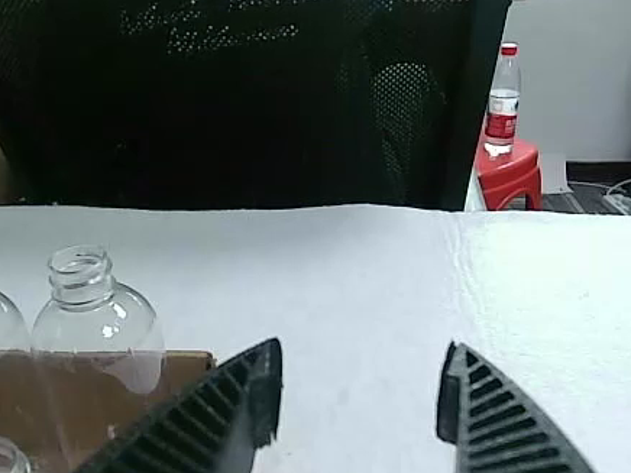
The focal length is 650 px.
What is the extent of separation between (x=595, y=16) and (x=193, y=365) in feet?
6.773

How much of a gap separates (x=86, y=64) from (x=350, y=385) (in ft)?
1.337

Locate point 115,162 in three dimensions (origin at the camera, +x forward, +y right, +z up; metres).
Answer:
(0.662, -0.201, 0.074)

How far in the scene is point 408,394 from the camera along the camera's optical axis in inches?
12.93

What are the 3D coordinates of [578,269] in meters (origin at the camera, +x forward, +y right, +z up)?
(0.424, 0.171, -0.022)

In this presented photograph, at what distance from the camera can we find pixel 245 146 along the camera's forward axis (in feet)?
2.089

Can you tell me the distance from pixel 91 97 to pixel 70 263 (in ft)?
1.415

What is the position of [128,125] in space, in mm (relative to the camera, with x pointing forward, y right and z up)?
(628, -178, 106)

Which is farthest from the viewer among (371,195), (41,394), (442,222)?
(371,195)

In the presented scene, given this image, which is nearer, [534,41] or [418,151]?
[418,151]

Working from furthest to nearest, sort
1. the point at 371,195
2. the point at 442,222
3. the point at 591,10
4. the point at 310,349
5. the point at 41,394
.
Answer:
the point at 591,10
the point at 371,195
the point at 442,222
the point at 310,349
the point at 41,394

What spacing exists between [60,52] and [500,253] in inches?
16.28

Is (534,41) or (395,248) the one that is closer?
(395,248)

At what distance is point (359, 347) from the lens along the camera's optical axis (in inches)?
14.18

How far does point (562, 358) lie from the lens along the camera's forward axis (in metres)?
0.351

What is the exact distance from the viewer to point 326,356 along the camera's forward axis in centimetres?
35.4

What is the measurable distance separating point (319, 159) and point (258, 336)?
0.994ft

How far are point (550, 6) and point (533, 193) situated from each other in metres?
0.611

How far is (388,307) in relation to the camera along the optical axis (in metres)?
0.393

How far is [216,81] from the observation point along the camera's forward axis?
591mm

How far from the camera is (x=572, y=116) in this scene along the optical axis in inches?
84.56

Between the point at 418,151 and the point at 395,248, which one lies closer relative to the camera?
the point at 395,248

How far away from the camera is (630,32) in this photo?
6.574 feet
